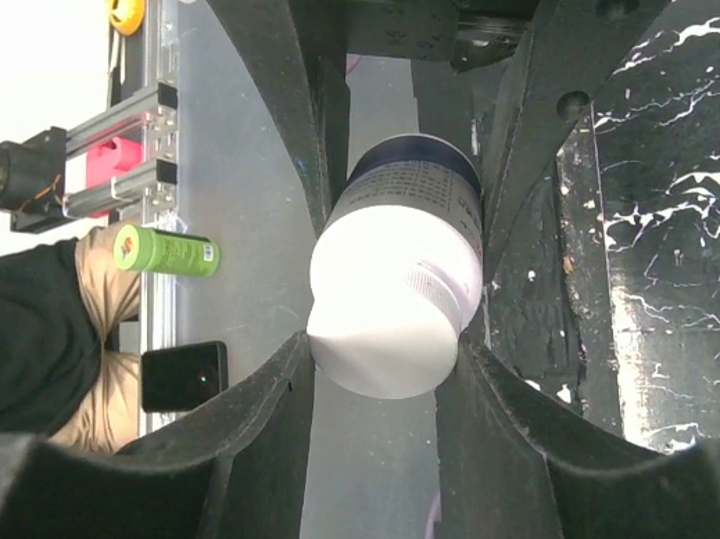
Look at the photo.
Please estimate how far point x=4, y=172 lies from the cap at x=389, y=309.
about 93.2 cm
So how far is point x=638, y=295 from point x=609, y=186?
about 8.5 cm
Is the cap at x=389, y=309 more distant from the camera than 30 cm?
no
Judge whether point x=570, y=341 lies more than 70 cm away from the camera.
no
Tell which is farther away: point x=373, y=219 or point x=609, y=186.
point x=609, y=186
